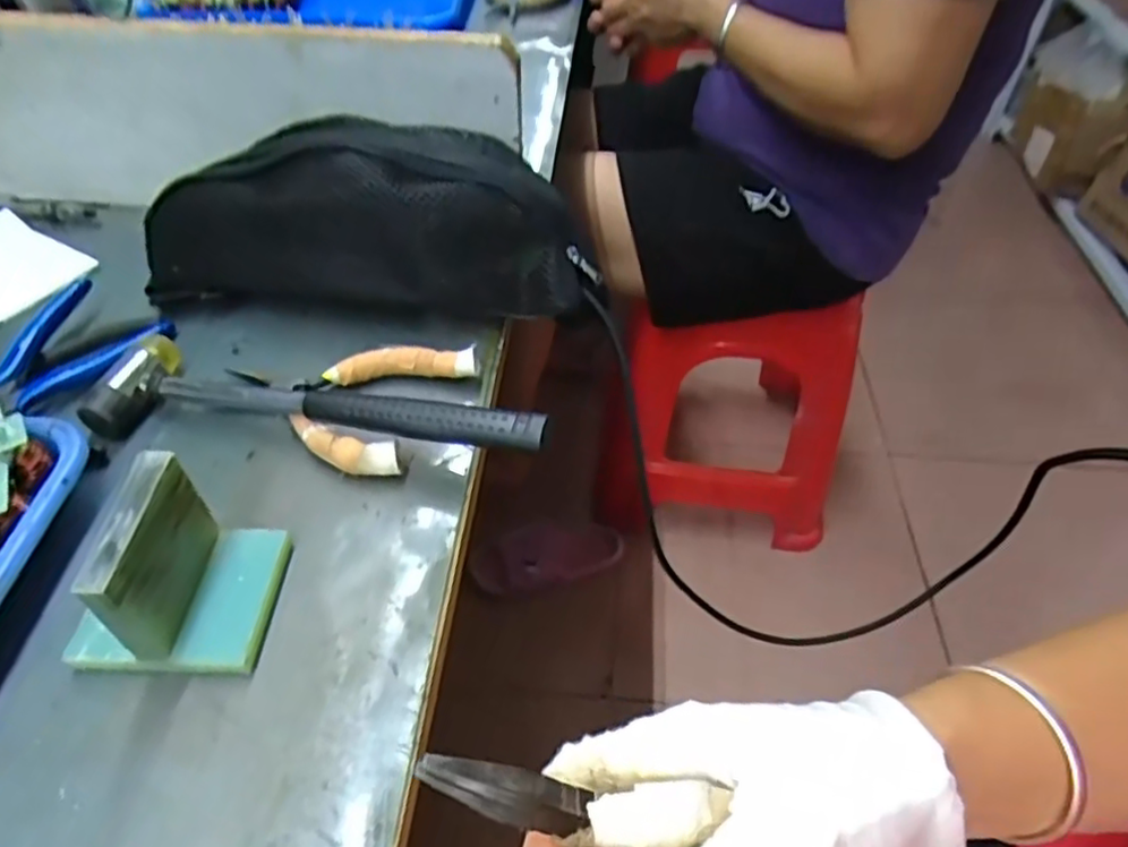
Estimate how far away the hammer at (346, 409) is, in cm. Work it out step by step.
Edge pixels: (83, 403), (547, 417)
True size parallel to the image plane ≈ 24.3 cm
Size in pixels = √((547 - 83)² + (417 - 403)²) = 464 px
Focal length ≈ 730 px
Depth = focal length · true size / size in pixels = 730 · 24.3 / 464 = 38.2 cm
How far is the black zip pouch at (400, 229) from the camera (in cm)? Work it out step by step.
Edge pixels: (144, 221), (588, 246)
True size parallel to the image plane ≈ 26.9 cm
Size in pixels = √((588 - 144)² + (246 - 221)²) = 445 px
Depth = focal length · true size / size in pixels = 730 · 26.9 / 445 = 44.1 cm
